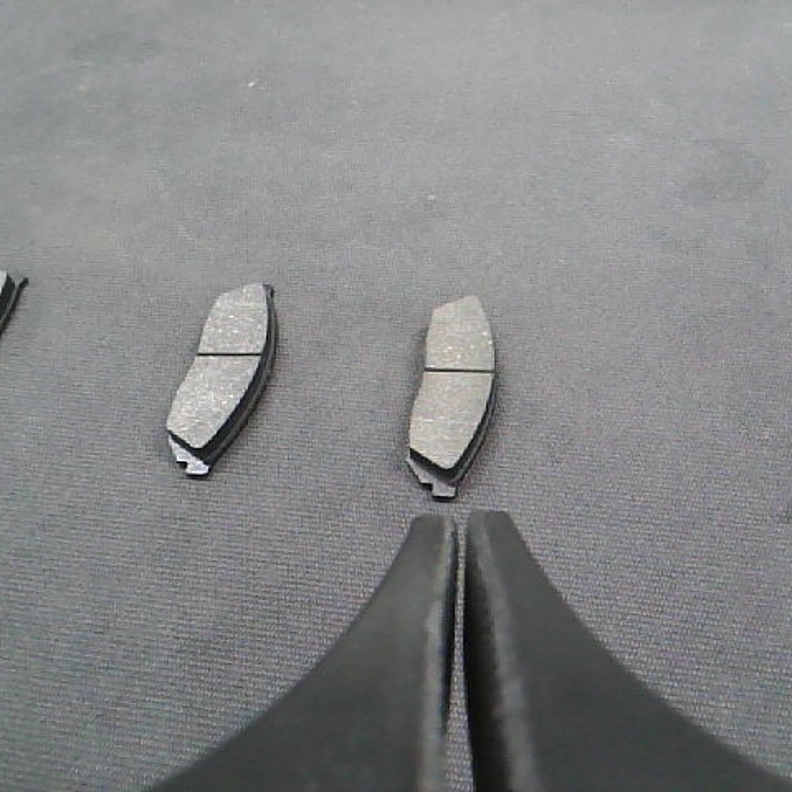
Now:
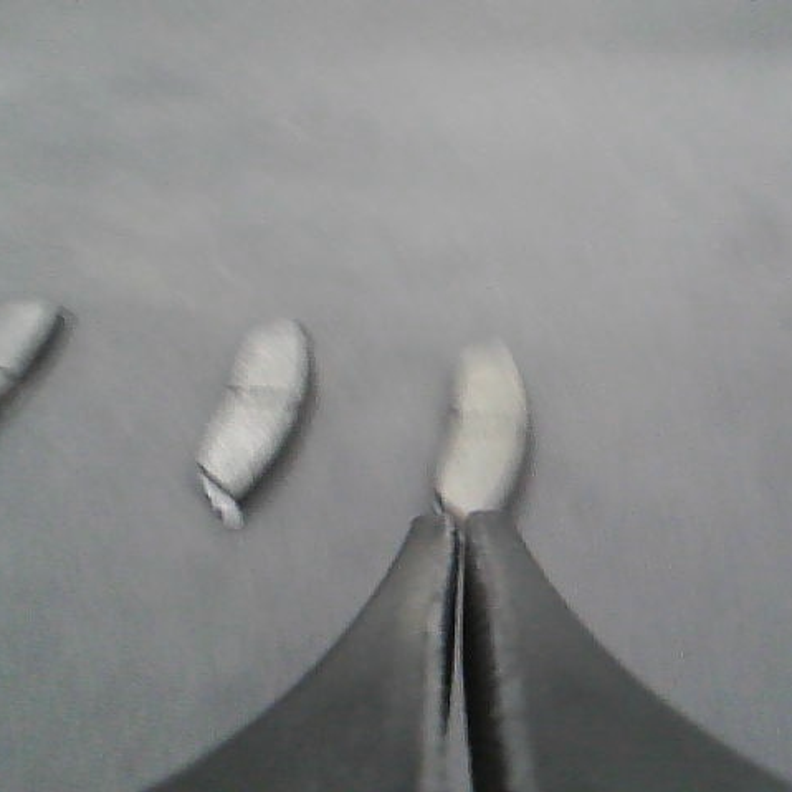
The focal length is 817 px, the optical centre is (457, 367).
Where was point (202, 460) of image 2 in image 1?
[171, 426]
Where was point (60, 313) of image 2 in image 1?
[17, 282]
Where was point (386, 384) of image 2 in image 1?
[354, 338]
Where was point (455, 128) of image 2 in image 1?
[417, 81]
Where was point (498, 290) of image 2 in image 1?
[465, 240]
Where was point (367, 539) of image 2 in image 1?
[339, 491]
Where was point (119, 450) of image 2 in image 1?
[84, 415]
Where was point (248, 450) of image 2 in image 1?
[219, 414]
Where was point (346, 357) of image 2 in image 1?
[312, 314]
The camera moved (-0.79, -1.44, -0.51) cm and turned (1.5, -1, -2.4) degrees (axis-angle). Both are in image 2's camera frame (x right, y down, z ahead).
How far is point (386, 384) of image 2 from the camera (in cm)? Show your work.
In image 1: (354, 338)
Lens distortion: small
Corrected for the turn = (354, 338) rotated by (-1.5, 1, 2.4) degrees = (369, 355)
Parallax in y = 355 − 384 = -29 px
Pixels from centre = 355 − 367 = -12 px
Depth = (focal length × move down − pixels from centre × move ahead) ÷ parallax = (817 × (-1.44) − (-12) × (-0.51)) ÷ (-29) = (-1176.48 − 6.12) ÷ (-29) = -1182.6 ÷ (-29) = 40.8 cm
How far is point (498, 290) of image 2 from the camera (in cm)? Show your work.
In image 1: (465, 240)
Lens distortion: small
Corrected for the turn = (465, 240) rotated by (-1.5, 1, 2.4) degrees = (484, 263)
Parallax in y = 263 − 290 = -27 px
Pixels from centre = 263 − 367 = -104 px
Depth = (focal length × move down − pixels from centre × move ahead) ÷ parallax = (817 × (-1.44) − (-104) × (-0.51)) ÷ (-27) = (-1176.48 − 53.04) ÷ (-27) = -1229.52 ÷ (-27) = 45.5 cm
